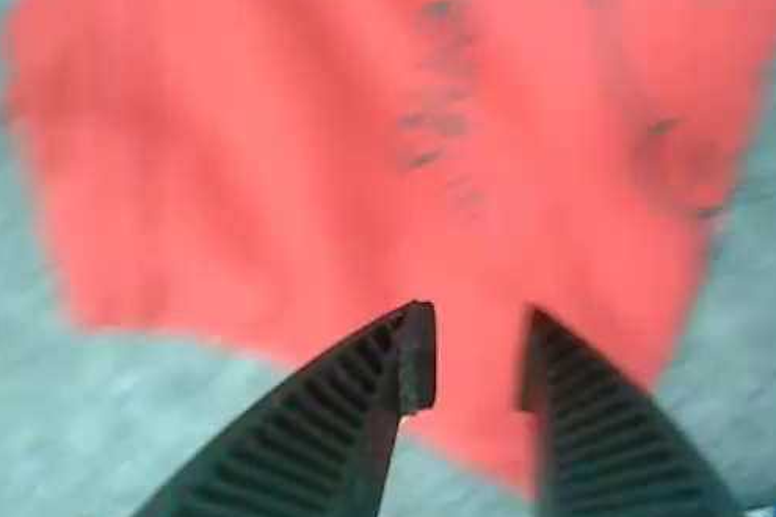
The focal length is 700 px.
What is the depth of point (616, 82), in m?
0.186
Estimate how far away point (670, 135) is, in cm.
19.2
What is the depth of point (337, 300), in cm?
20.9
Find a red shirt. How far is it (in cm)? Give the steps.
Location: (361, 101)
Opposite edges: (9, 21), (704, 252)
Span in pixels = √((704 − 9)² + (252 − 21)²) = 732 px
Real span ≈ 19.4 cm
Distance from the camera = focal length × real span ÷ span in pixels = 700 × 19.4 ÷ 732 = 18.6 cm
